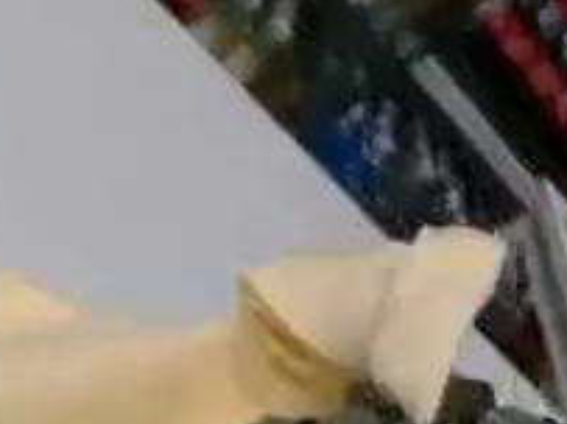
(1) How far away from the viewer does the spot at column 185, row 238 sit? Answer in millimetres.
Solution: 470 millimeters.
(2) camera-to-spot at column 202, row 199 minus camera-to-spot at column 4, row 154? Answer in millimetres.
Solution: 111 millimeters.
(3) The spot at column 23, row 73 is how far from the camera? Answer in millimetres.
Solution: 434 millimeters.
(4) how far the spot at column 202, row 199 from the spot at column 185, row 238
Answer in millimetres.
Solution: 38 millimeters.
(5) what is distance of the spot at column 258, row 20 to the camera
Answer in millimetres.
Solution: 1415 millimeters.
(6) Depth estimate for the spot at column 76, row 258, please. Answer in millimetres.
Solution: 396 millimeters.
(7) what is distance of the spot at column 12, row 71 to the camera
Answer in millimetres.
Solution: 427 millimeters.
